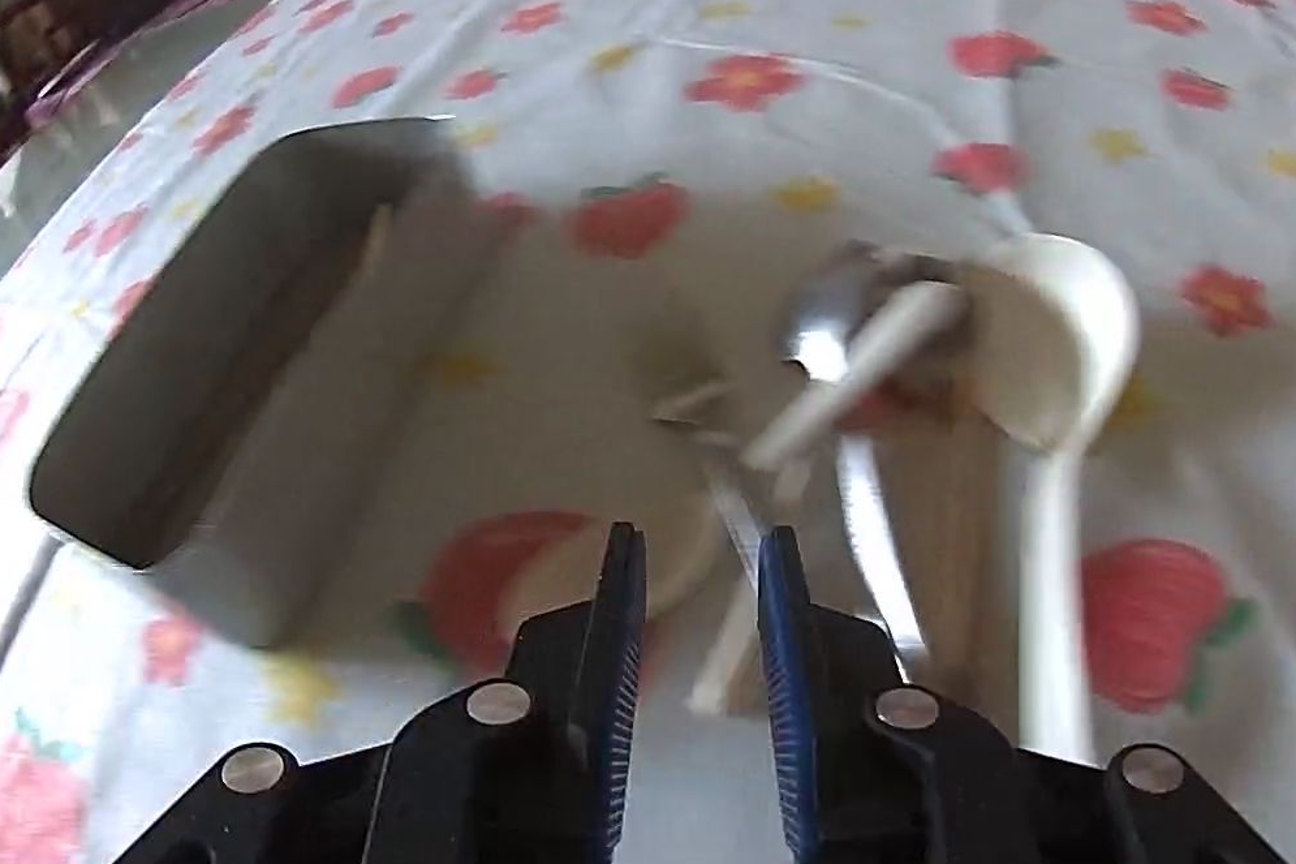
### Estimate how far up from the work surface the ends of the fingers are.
3.0 inches

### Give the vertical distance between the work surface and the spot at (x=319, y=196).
0.8 inches

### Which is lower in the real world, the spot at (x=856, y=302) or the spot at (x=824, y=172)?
The spot at (x=824, y=172)

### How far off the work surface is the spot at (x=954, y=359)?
0.6 inches

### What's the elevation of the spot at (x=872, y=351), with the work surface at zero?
0.9 inches

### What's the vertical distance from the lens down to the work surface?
7.7 inches

